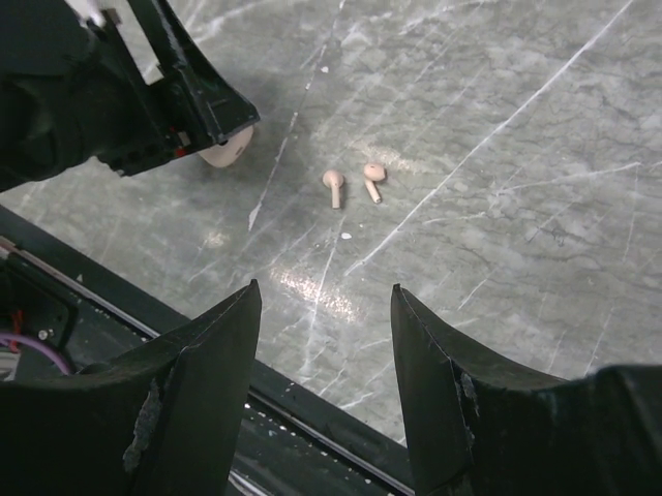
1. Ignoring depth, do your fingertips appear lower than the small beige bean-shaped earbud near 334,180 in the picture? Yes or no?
Yes
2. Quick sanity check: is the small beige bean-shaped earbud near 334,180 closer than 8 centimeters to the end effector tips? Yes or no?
No
